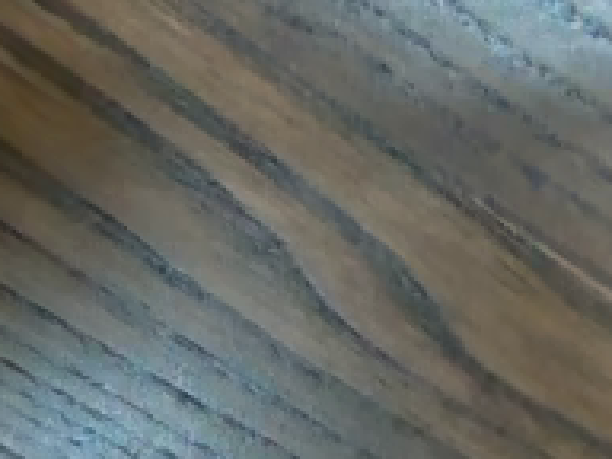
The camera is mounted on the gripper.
- Checking: how far is the surface at (55, 349) from my camera right now?
(a) 0.108 metres
(b) 0.074 metres
(c) 0.051 metres
- (a)
- Could you tell me how far apart the surface at (55, 1) and the surface at (55, 349) really are?
(a) 0.149 metres
(b) 0.073 metres
(c) 0.036 metres
- (c)
- Could you check if the surface at (39, 310) is closer to the camera than 0.072 metres?
(a) No
(b) Yes
- (a)
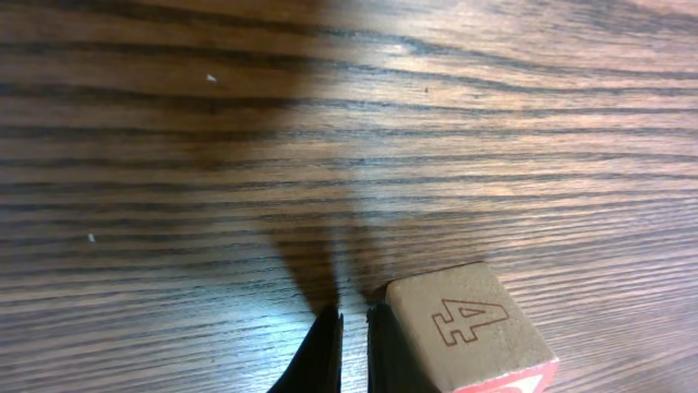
- Checking: how far is the surface at (478, 233) from my camera right now?
(a) 0.091 metres
(b) 0.136 metres
(c) 0.061 metres
- (a)
- Could you tell me how far apart the surface at (317, 335) and the surface at (163, 138) really are?
(a) 0.023 metres
(b) 0.048 metres
(c) 0.216 metres
(d) 0.102 metres
- (b)
- Could you check if the surface at (534, 306) is closer to the camera than 0.3 metres?
(a) Yes
(b) No
- (a)
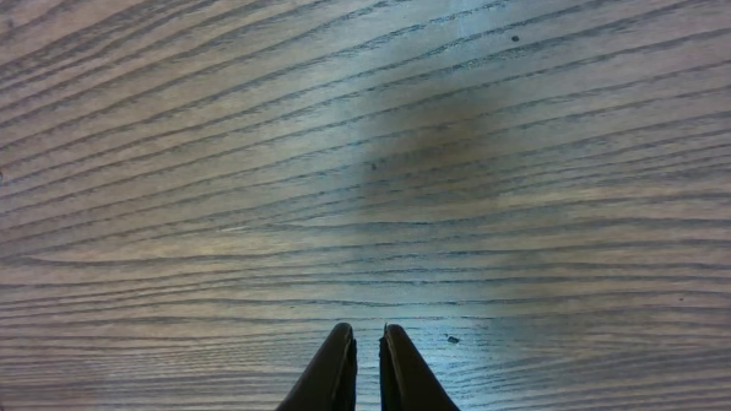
- Checking: how far is the surface at (59, 362) from my camera right now?
(a) 0.210 metres
(b) 0.418 metres
(c) 0.297 metres
(d) 0.149 metres
- (a)
- Could you tell me how far apart the surface at (72, 12) and the surface at (725, 112) really are?
(a) 0.122 metres
(b) 0.247 metres
(c) 0.060 metres
- (b)
- Could you check if the surface at (367, 81) is closer to the camera than 0.082 metres?
(a) No
(b) Yes
- (a)
